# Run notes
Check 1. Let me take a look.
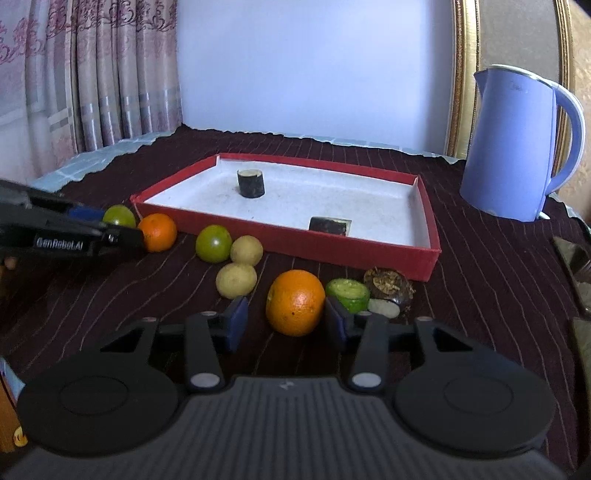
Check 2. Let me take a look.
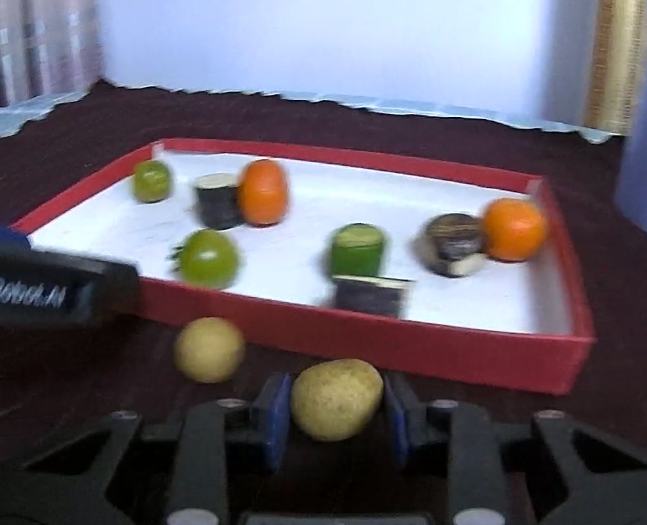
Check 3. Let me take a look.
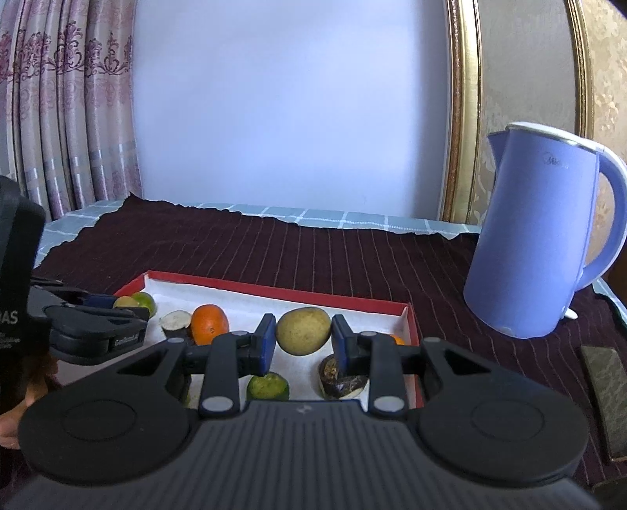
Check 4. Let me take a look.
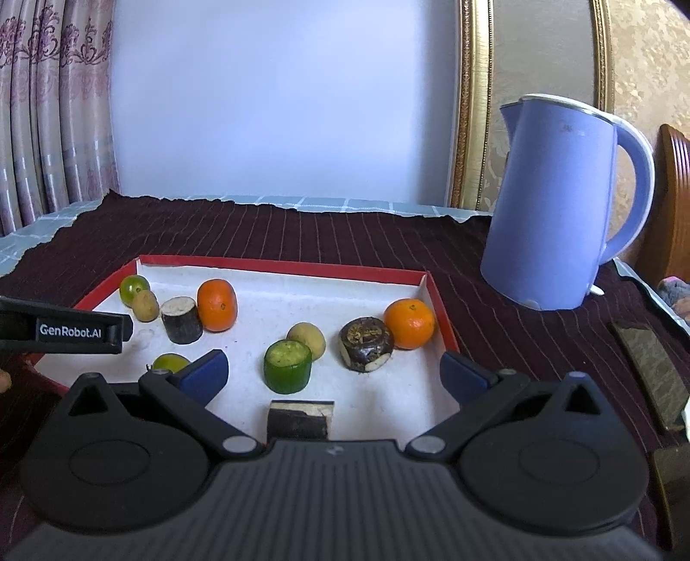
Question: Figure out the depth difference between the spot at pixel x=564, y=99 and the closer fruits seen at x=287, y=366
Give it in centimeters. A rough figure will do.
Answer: 3 cm

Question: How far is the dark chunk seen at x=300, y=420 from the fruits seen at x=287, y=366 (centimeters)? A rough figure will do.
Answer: 5 cm

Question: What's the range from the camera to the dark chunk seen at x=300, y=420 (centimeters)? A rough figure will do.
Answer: 15 cm

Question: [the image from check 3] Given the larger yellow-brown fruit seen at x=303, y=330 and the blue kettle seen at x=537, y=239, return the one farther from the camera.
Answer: the blue kettle

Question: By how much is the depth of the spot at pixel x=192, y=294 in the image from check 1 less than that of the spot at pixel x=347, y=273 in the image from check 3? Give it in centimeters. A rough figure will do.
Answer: 19 cm

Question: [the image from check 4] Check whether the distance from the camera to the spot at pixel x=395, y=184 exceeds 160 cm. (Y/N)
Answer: N

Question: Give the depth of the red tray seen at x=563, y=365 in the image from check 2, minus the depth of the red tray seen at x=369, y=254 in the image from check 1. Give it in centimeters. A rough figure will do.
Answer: -3 cm

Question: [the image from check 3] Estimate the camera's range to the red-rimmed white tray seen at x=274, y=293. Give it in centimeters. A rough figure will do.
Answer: 30 cm

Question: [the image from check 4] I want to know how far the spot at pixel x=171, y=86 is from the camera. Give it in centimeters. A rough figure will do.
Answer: 82 cm

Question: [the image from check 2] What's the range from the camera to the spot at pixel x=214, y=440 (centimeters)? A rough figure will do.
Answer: 8 cm

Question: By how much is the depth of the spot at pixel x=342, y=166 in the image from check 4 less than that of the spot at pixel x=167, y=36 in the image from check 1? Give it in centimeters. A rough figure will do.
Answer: 17 cm

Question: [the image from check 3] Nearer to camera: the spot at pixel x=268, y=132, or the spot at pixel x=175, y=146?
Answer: the spot at pixel x=268, y=132

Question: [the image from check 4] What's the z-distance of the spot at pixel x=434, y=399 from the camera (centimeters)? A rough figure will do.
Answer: 20 cm

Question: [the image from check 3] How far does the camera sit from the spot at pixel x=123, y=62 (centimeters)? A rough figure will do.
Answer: 91 cm

